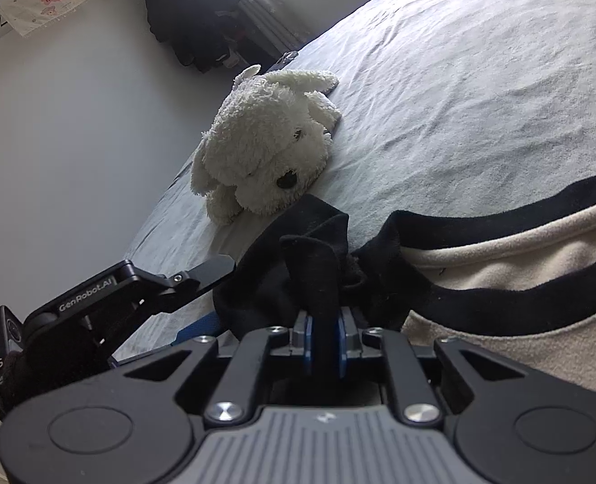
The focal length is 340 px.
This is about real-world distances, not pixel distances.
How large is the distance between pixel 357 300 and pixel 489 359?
8.1 centimetres

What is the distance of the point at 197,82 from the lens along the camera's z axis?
6.953ft

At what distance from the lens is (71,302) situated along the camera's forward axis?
0.464 ft

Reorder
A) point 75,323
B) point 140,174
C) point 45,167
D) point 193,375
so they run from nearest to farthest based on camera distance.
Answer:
point 193,375 → point 75,323 → point 45,167 → point 140,174

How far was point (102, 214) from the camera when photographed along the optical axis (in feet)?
5.11

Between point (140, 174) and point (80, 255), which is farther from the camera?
point (140, 174)

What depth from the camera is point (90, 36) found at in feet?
5.14

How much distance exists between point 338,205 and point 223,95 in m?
2.31

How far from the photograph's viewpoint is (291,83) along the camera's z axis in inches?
11.99

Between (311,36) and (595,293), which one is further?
(311,36)

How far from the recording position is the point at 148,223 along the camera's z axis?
1075 mm

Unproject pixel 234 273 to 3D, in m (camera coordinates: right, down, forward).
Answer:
(-0.038, 0.019, 0.199)

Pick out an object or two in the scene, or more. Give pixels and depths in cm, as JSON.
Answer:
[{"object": "white plush dog", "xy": [267, 152], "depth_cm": 30.2}]

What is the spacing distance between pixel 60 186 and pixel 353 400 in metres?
1.84

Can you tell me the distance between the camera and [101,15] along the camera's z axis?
1619 mm

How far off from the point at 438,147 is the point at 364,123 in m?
0.13

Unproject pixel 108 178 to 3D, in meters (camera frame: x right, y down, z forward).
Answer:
(-1.049, -0.343, 1.614)

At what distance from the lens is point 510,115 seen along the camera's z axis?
0.17 metres
